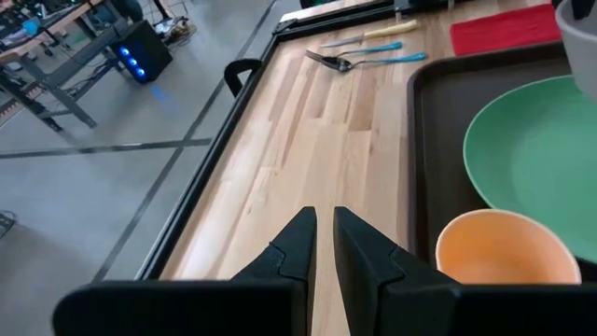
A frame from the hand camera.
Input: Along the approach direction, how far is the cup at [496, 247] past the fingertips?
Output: 4.9 inches.
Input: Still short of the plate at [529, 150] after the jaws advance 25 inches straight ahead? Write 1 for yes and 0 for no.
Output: 0
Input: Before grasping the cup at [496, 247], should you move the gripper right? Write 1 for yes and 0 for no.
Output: 1
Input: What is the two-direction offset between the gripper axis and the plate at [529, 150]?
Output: 10.5 inches right and 1.8 inches down.
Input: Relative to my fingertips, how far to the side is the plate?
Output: 10.5 inches right.
